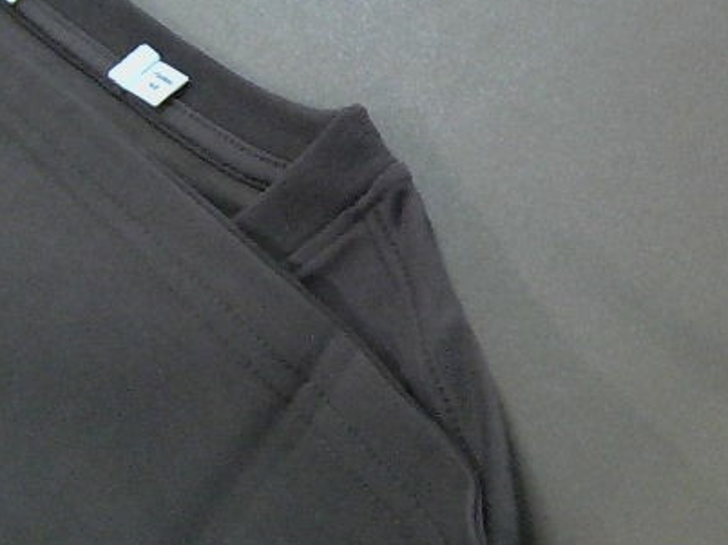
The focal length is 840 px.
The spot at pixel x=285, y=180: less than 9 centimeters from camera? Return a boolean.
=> False
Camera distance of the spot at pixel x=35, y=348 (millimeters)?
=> 217 millimeters.
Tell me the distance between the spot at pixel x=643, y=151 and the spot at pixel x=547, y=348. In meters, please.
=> 0.053 meters.
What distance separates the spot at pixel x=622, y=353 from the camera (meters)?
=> 0.185 meters.
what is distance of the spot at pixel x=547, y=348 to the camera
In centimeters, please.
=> 18.9 centimeters.
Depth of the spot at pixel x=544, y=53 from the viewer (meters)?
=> 0.207 meters.
